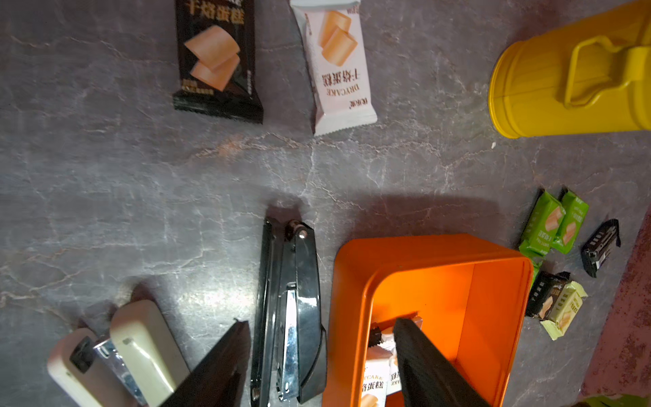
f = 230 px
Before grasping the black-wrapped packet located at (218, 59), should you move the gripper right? Nope
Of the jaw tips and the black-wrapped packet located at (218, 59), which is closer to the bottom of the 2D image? The jaw tips.
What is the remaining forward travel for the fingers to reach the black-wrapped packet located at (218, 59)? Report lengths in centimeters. 9.8 cm.
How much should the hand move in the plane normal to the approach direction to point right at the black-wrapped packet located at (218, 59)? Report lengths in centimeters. Left by 6.3 cm, up by 9.8 cm.
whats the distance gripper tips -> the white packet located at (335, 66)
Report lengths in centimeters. Roughly 15.8 cm.
